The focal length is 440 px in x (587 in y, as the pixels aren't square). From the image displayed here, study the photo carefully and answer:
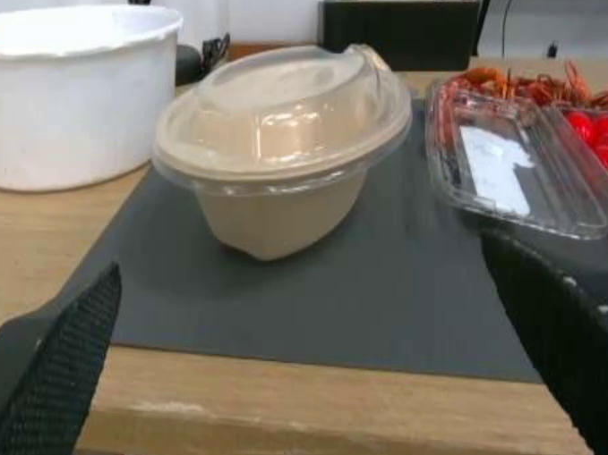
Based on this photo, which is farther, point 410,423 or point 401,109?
point 401,109

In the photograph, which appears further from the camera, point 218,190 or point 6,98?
point 6,98

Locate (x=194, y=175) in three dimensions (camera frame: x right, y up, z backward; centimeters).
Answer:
(-5.4, 1.9, -21.1)

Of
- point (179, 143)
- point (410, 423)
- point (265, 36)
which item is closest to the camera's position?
point (410, 423)

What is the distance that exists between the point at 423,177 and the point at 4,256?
31.9 cm

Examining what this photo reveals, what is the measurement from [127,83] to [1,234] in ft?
0.422

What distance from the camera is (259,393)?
0.654 feet

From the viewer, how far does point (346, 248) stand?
289 mm

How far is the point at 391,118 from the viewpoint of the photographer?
268mm

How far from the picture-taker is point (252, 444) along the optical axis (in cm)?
19.0

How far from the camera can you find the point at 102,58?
0.315 m

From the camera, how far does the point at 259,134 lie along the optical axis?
23.0cm

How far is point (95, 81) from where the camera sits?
319 millimetres

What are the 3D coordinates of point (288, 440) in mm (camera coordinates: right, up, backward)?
(-7, -69, -188)

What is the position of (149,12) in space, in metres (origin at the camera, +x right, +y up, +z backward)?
(-0.168, 0.175, -0.454)

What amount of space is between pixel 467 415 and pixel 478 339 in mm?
44

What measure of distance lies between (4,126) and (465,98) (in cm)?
40.8

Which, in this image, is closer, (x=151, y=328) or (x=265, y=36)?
(x=151, y=328)

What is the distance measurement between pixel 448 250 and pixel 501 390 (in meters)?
0.095

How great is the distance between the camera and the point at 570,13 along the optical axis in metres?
2.703

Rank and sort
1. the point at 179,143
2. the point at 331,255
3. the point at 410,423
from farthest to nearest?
the point at 331,255, the point at 179,143, the point at 410,423

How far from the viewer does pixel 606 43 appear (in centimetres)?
277.8

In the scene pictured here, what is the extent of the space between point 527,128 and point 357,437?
31.1cm
